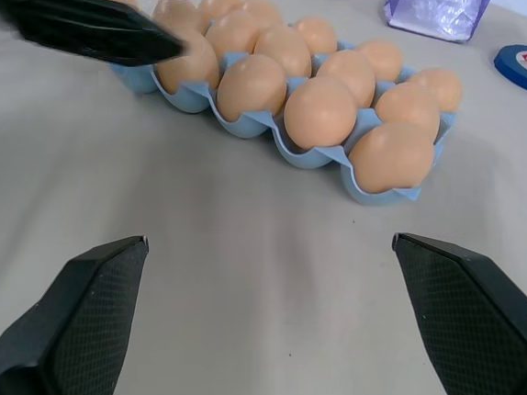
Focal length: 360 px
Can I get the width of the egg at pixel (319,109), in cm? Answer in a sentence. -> A gripper closing on the egg at pixel (319,109) needs an opening of about 4.2 centimetres.
